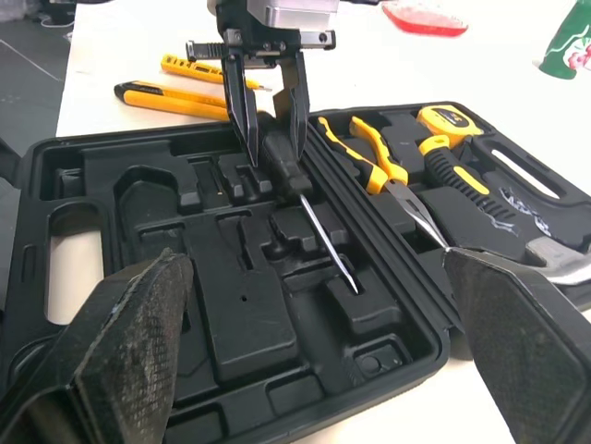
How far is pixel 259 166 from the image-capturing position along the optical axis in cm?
26.1

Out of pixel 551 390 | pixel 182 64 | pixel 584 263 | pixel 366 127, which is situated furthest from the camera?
pixel 182 64

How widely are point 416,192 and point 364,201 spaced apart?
0.07 meters

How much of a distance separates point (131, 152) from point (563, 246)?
12.06 inches

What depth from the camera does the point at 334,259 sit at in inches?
8.29

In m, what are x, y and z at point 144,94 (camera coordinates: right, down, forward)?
(-0.139, -0.120, 0.336)

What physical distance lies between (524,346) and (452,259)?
0.114 feet

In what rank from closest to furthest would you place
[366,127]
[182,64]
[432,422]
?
[432,422]
[366,127]
[182,64]

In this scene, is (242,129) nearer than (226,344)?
No

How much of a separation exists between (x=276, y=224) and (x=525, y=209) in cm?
18.9

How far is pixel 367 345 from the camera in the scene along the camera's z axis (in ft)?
0.58

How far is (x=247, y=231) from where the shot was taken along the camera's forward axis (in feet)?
0.72

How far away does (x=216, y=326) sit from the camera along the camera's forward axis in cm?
17.2

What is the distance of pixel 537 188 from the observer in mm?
291

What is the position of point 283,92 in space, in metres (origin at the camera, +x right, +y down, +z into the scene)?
(-0.007, -0.096, 0.264)

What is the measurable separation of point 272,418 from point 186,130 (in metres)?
0.21

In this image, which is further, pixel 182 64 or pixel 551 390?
pixel 182 64

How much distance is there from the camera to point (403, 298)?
0.630 feet

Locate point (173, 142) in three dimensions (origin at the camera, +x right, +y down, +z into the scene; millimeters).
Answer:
(-90, -60, 271)

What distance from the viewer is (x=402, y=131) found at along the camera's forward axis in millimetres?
323

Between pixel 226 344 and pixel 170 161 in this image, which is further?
pixel 170 161

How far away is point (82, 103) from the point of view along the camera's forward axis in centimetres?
33.6

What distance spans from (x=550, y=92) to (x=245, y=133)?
0.50m
